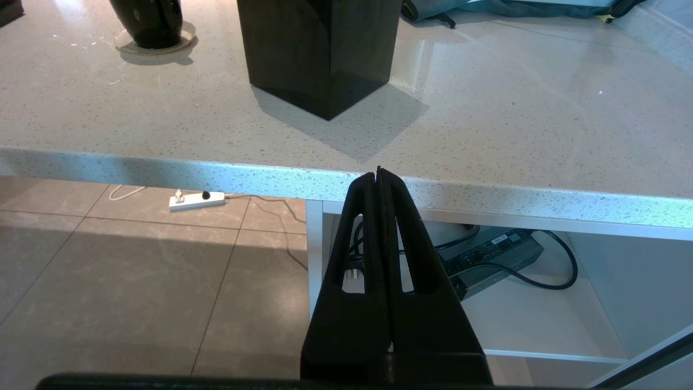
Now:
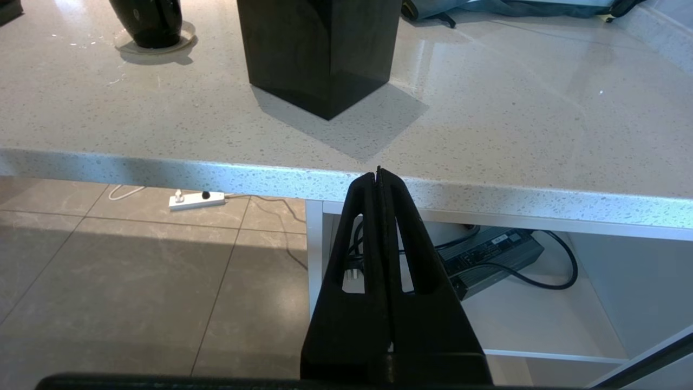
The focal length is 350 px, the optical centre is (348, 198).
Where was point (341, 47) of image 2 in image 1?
[341, 47]
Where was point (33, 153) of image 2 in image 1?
[34, 153]
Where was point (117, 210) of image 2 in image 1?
[117, 210]
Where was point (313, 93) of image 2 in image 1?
[313, 93]
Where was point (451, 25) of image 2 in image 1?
[451, 25]
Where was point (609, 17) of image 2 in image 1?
[609, 18]
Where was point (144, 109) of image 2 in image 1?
[145, 109]
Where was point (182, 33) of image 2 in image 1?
[182, 34]
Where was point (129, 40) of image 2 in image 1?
[129, 40]
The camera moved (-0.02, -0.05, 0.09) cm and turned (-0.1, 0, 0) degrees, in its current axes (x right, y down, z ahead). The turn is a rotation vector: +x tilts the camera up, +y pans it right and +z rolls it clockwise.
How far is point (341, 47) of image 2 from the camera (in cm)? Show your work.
Same point in image 1: (341, 47)
Lens distortion: small
Without the rotation = (341, 47) rotated by (0.1, 0, 0) degrees = (341, 46)
Shift in y = 46 − 47 = -1 px, too small to triangulate
Depth by eye ≈ 34.6 cm
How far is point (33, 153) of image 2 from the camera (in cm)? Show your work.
Same point in image 1: (34, 153)
Lens distortion: small
Without the rotation = (34, 153) rotated by (0.1, 0, 0) degrees = (34, 152)
Shift in x = 34 − 33 = 1 px, too small to triangulate
Depth by eye ≈ 32.8 cm
